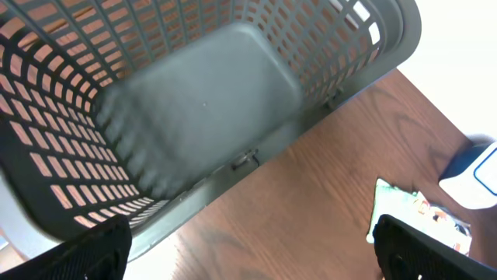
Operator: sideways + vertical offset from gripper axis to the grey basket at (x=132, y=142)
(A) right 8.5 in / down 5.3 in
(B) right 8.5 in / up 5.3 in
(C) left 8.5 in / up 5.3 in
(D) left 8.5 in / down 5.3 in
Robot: (D) left 8.5 in / down 5.3 in
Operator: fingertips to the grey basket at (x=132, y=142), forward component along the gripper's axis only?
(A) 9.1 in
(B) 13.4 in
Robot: (B) 13.4 in
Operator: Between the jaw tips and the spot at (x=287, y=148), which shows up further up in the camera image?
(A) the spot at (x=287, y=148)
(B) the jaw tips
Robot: (A) the spot at (x=287, y=148)
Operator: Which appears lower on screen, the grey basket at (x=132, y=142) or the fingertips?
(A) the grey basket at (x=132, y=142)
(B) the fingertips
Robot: (B) the fingertips
